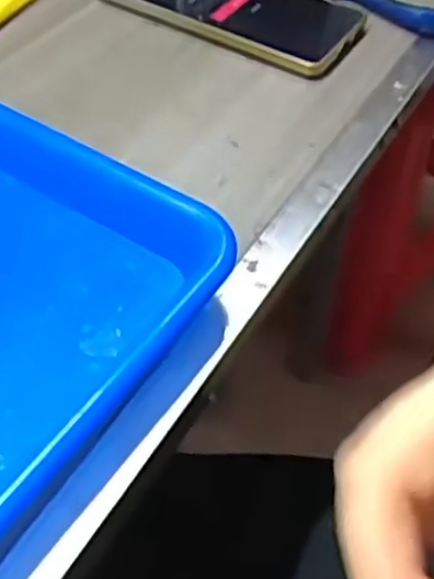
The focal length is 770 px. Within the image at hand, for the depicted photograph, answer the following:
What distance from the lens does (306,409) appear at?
3.721 feet

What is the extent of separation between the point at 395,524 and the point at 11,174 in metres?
0.27

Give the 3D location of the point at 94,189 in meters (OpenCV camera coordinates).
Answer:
(-0.056, -0.046, 0.350)

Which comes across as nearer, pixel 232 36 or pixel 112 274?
pixel 112 274

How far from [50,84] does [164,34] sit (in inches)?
3.61

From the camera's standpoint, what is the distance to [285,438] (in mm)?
1123

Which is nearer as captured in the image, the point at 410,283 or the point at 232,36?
the point at 232,36

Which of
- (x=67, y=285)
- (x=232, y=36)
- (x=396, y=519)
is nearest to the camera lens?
(x=396, y=519)

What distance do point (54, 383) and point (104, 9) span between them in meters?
0.28

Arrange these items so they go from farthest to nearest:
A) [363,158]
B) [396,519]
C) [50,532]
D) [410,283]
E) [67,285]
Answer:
[410,283] → [363,158] → [67,285] → [50,532] → [396,519]

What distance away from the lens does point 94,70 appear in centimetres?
43.3

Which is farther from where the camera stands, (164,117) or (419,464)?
(164,117)

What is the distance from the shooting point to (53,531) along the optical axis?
0.905ft

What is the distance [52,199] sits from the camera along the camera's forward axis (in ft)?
1.19

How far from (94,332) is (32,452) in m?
0.06

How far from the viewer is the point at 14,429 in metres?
0.29

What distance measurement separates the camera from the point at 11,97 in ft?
1.35

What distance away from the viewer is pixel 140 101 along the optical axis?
424 mm

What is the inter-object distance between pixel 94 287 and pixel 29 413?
2.52 inches

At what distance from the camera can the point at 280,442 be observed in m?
1.12

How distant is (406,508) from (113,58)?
1.140 ft

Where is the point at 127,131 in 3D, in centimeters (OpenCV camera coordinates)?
(-4.8, -8.5, 40.9)

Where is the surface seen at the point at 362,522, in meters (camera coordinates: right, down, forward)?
(0.031, 0.050, 0.167)
